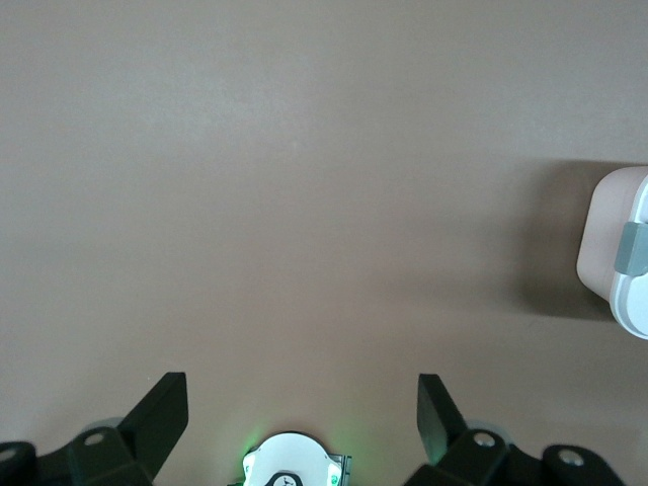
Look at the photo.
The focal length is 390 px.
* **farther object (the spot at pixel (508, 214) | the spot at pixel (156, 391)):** spot at pixel (508, 214)
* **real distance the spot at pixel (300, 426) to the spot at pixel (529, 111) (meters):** 0.662
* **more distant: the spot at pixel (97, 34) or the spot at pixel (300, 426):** spot at pixel (300, 426)
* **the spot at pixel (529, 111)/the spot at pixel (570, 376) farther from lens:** spot at pixel (570, 376)
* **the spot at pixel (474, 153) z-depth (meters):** 0.607
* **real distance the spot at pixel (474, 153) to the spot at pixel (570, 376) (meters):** 0.426
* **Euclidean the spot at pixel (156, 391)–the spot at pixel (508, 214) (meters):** 0.611
